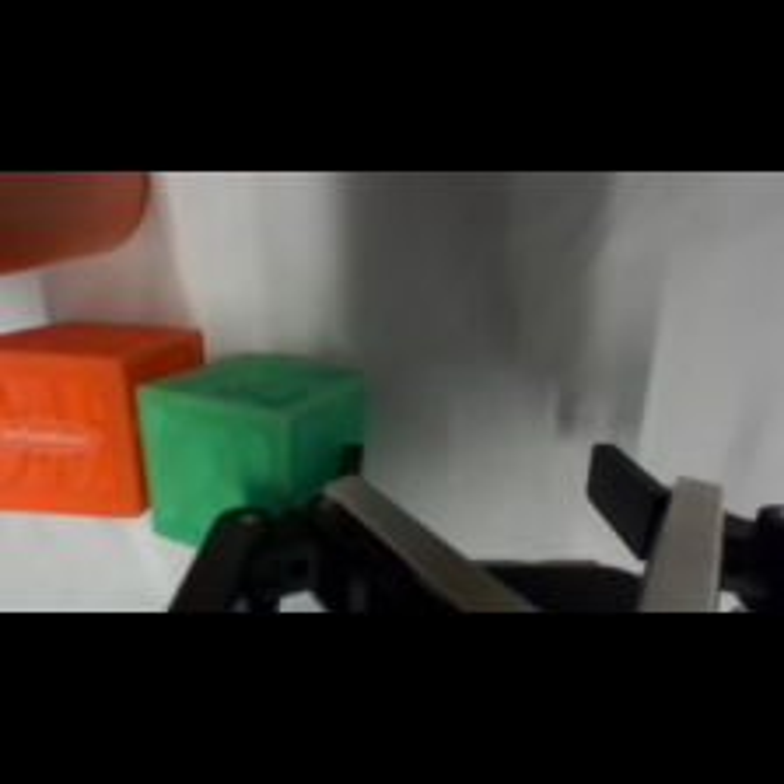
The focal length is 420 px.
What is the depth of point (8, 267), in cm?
11.2
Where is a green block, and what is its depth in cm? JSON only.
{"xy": [267, 435], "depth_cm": 12.6}
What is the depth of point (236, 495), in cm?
13.2
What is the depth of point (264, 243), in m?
0.17
